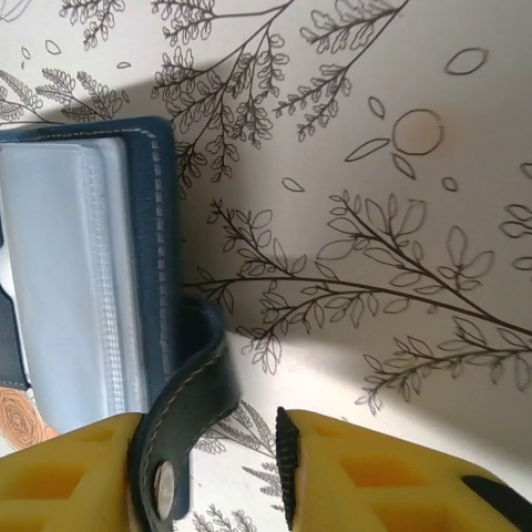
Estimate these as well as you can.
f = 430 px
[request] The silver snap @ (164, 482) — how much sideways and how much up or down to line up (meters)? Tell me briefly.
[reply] It needs 0.010 m left and 0.001 m down.
